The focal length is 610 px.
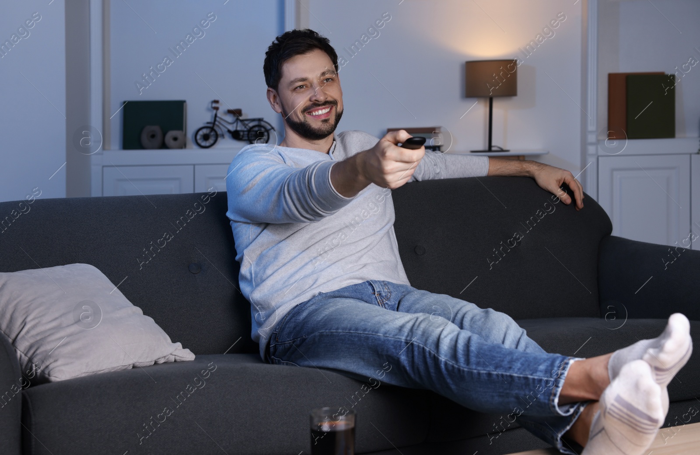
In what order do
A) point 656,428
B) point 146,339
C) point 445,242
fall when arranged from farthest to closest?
point 445,242 > point 146,339 > point 656,428

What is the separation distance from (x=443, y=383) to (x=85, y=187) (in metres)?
3.55

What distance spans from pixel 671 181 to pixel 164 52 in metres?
3.72

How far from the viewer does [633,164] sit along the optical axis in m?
4.36

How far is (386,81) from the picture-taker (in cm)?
445

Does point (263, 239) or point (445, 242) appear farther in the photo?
point (445, 242)

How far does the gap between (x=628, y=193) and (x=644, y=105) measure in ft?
2.08

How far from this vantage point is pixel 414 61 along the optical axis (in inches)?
176

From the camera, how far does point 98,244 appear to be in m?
1.70

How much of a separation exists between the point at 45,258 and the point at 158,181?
106 inches

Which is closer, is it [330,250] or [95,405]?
[95,405]

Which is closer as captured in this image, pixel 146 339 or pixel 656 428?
pixel 656 428

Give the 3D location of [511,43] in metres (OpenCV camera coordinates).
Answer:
(1.18, -1.35, 4.49)

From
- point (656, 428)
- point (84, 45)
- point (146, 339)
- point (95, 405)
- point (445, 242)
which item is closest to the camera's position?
point (656, 428)

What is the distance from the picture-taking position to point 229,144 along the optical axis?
446 centimetres

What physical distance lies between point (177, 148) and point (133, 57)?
2.34 ft

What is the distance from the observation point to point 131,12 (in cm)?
429

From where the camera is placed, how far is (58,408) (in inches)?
44.8

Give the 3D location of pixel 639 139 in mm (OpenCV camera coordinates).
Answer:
(2051, -626, 4348)

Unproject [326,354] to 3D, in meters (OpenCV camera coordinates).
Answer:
(-0.05, 0.27, 1.31)

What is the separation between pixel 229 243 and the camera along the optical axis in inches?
70.9

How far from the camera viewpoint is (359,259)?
62.5 inches

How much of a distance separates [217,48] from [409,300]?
336cm
